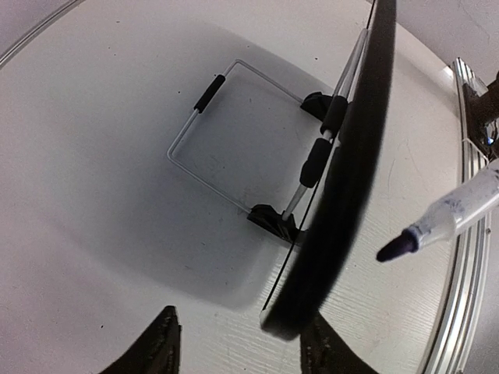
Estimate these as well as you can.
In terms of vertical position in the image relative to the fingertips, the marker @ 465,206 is further up.
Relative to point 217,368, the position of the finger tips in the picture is higher.
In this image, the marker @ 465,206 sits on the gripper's right.
